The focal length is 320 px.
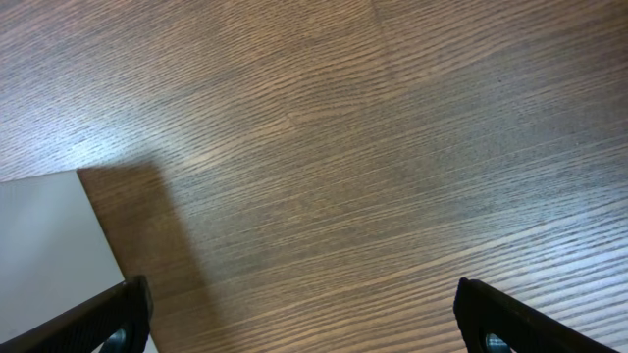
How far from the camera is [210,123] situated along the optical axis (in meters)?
0.222

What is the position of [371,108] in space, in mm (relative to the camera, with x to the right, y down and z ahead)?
(40, -45, 212)

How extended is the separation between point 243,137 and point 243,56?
2.14 inches

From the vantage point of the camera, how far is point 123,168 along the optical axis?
0.231 metres

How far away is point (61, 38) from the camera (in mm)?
220

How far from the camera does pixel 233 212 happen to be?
0.230 metres

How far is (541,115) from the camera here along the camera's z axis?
0.671 ft

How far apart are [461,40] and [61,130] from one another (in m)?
0.285

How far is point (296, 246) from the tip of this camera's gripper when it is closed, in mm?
137

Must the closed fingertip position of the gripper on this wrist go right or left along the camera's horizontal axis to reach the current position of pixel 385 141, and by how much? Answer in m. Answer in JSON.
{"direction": "right", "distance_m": 0.050}

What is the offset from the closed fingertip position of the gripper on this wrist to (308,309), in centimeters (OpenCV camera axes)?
(-0.2, 6.6, 14.3)

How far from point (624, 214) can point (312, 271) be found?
0.700 feet

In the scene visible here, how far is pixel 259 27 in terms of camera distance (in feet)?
0.687

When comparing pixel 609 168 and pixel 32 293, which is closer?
pixel 32 293

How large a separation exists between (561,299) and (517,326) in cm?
20.9

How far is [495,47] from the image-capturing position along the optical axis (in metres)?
0.200

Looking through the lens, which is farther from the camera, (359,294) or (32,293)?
(359,294)

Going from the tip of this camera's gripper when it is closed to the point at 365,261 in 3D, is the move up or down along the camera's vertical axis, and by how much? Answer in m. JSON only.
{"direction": "down", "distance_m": 0.027}

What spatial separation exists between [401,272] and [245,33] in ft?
0.647

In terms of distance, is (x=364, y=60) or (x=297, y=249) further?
(x=297, y=249)

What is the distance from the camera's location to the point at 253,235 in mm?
232

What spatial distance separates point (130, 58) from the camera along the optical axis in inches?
8.61

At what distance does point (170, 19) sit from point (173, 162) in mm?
97

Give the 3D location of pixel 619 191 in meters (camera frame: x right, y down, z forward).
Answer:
(0.204, 0.011, 0.208)

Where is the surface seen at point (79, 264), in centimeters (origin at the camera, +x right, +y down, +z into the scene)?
(-15.2, 5.9, 20.7)
